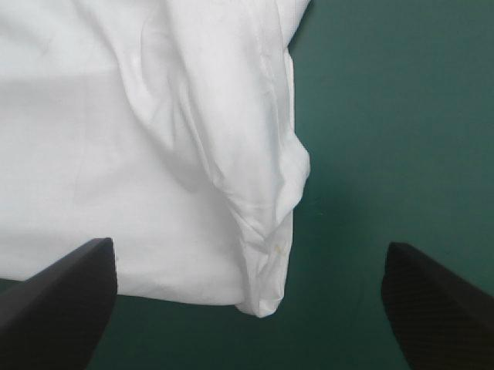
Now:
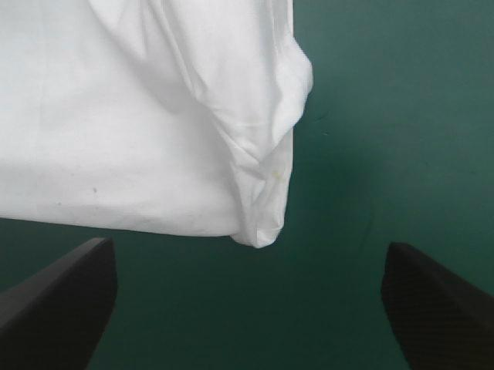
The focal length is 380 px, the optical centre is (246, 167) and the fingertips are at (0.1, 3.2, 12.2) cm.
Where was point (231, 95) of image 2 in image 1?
[243, 182]
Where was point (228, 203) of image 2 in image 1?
[234, 274]
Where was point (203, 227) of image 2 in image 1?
[211, 296]
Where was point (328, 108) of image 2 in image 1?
[324, 191]
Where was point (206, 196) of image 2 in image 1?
[216, 267]
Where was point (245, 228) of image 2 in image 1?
[249, 298]
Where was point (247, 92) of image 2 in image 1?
[256, 180]
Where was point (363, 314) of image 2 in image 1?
out of view
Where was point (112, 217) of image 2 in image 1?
[129, 285]
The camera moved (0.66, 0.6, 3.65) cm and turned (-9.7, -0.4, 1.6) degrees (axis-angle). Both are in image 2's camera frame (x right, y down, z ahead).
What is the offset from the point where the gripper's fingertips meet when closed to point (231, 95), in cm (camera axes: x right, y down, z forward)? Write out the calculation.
Same point in image 1: (243, 182)
Lens distortion: small
Corrected for the turn = (243, 182) rotated by (9.7, 0.4, -1.6) degrees = (245, 117)
Parallax in y = 117 − 95 = 22 px
Pixels from centre = 117 − 167 = -50 px
Depth = (focal length × move down − pixels from centre × move ahead) ÷ parallax = (380 × 0.6 − (-50) × 3.65) ÷ 22 = (228 − (-182.5)) ÷ 22 = 410.5 ÷ 22 = 18.7 cm
Right of the camera = (x − centre x) × depth ÷ focal length = (231 − 246) × 18.7 ÷ 380 = -0.7 cm
Down from the camera = (y − centre y) × depth ÷ focal length = (95 − 167) × 18.7 ÷ 380 = -3.5 cm
From the fingertips = (right, down, depth) − fingertips = (-0.7, -3.5, 18.7) − (0.1, 3.2, 12.2) = (-0.8, -6.7, 6.5) cm
If I closed now, would that point be between the fingertips? no
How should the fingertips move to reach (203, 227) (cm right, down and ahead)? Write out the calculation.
Same point in image 1: (211, 296)
Lens distortion: small
Corrected for the turn = (211, 296) rotated by (9.7, 0.4, -1.6) degrees = (218, 228)
Parallax in x = 218 − 203 = 15 px
Pixels from centre = 218 − 246 = -28 px
Depth = (focal length × move right − pixels from centre × move ahead) ÷ parallax = (380 × 0.66 − (-28) × 3.65) ÷ 15 = (250.8 − (-102.2)) ÷ 15 = 353 ÷ 15 = 23.5 cm
Right of the camera = (x − centre x) × depth ÷ focal length = (203 − 246) × 23.5 ÷ 380 = -2.7 cm
Down from the camera = (y − centre y) × depth ÷ focal length = (227 − 167) × 23.5 ÷ 380 = 3.7 cm
From the fingertips = (right, down, depth) − fingertips = (-2.7, 3.7, 23.5) − (0.1, 3.2, 12.2) = (-2.8, 0.5, 11.3) cm
If I closed now, would that point be between the fingertips? no
